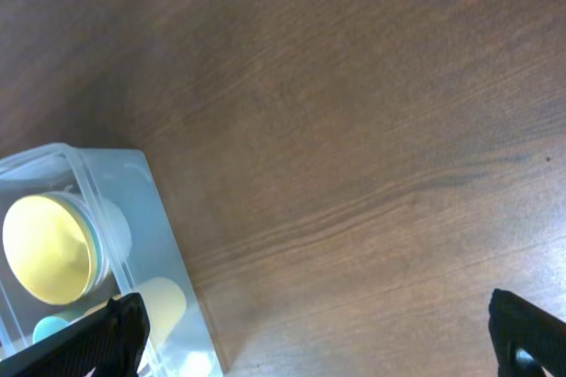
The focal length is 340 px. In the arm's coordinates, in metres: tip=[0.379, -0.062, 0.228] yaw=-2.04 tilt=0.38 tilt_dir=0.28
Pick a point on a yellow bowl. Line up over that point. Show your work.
Yellow bowl: pixel (48, 241)
Going straight down, the gripper lands at: (378, 188)
Offset right in the image ≈ -0.335 m
Offset up in the image ≈ -0.063 m
Image right, in the arm's axes = (cos(yaw), sin(yaw)) = (cos(-2.04), sin(-2.04)) = (-0.452, -0.892)
Image up, in the arm's axes = (-sin(yaw), cos(yaw)) = (0.892, -0.452)
Move = offset right × image right + offset up × image up = -0.335 × (-0.452, -0.892) + (-0.063) × (0.892, -0.452) = (0.095, 0.327) m
Target = tip + move = (0.379, -0.062) + (0.095, 0.327) = (0.474, 0.265) m
Distance to move = √(0.095² + 0.327²) = 0.341 m
Lined up before moving (within 0.02 m)? 0.341 ≥ 0.02, so no
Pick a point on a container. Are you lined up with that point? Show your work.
Container: pixel (100, 177)
Going straight down, the gripper lands at: (378, 188)
Offset right in the image ≈ -0.244 m
Offset up in the image ≈ 0.010 m
Image right, in the arm's axes = (cos(yaw), sin(yaw)) = (cos(-2.04), sin(-2.04)) = (-0.452, -0.892)
Image up, in the arm's axes = (-sin(yaw), cos(yaw)) = (0.892, -0.452)
Move = offset right × image right + offset up × image up = -0.244 × (-0.452, -0.892) + 0.010 × (0.892, -0.452) = (0.119, 0.213) m
Target = tip + move = (0.379, -0.062) + (0.119, 0.213) = (0.498, 0.151) m
Distance to move = √(0.119² + 0.213²) = 0.244 m
Lined up (within 0.02 m)? 0.244 ≥ 0.02, so no
